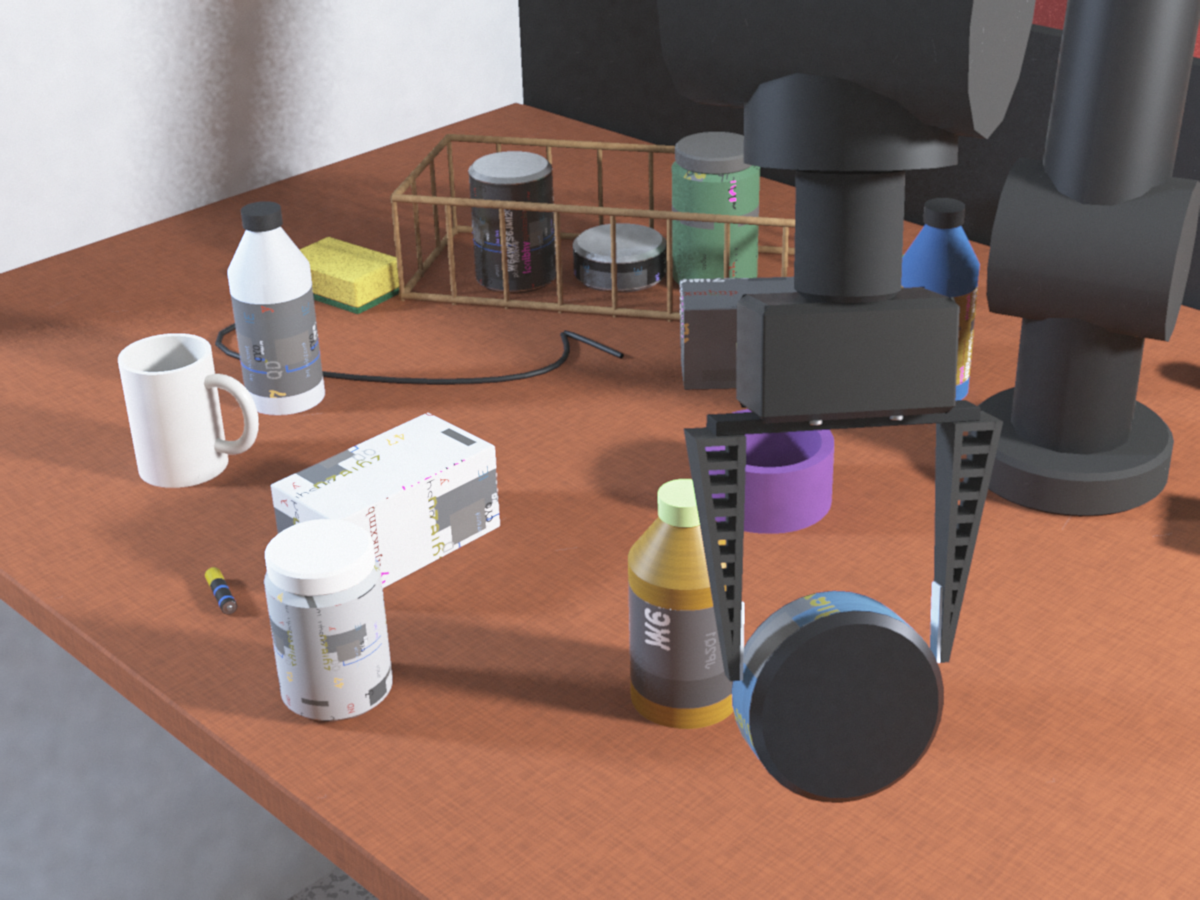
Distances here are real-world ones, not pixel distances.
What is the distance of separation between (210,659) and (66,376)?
0.44m

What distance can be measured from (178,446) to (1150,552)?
0.68 m

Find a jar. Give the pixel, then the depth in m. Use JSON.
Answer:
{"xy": [328, 620], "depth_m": 0.959}

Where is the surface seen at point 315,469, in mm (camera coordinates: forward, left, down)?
(1129, 189, 13)

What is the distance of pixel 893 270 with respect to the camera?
0.66 meters

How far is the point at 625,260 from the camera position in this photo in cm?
150.1

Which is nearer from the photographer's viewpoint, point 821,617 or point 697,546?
point 821,617

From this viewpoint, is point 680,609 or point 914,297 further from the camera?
point 680,609

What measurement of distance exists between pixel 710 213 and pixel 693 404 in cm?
21.5

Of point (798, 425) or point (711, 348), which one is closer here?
point (798, 425)

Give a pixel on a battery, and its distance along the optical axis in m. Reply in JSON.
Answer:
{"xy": [221, 590], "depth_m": 1.105}

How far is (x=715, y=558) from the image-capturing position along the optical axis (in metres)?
0.68

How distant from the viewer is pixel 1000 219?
1.12 m

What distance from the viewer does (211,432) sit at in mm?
1239

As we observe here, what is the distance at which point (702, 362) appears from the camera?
1341mm

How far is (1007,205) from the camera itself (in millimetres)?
1121

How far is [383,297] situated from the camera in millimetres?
1512

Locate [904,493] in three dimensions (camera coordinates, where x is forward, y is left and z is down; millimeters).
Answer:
(1208, -217, 31)

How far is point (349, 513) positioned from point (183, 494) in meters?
0.21
